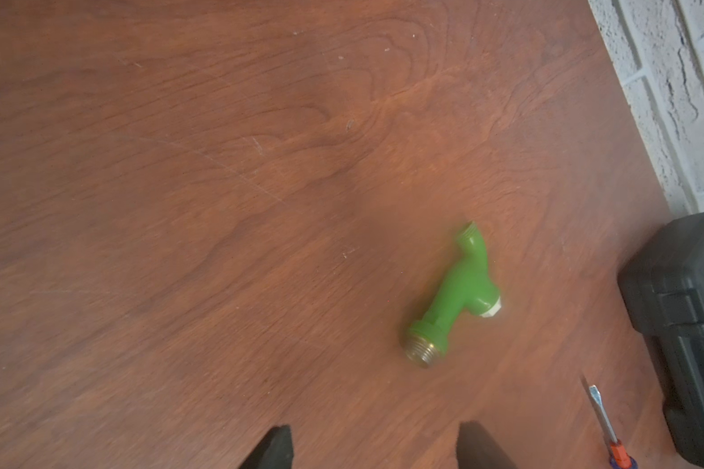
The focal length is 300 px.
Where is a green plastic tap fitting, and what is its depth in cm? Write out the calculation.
Position in the image: (453, 293)
Edges: (430, 363), (487, 254)
Size in the image = √((487 − 430)² + (363 − 254)²) = 123 px
Actual size ≈ 8.8 cm
Distance from the camera = focal length × actual size ÷ size in the image = 300 × 8.8 ÷ 123 = 21.5 cm
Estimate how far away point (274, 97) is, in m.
0.183
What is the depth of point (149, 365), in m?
0.141
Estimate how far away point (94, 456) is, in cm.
12.9
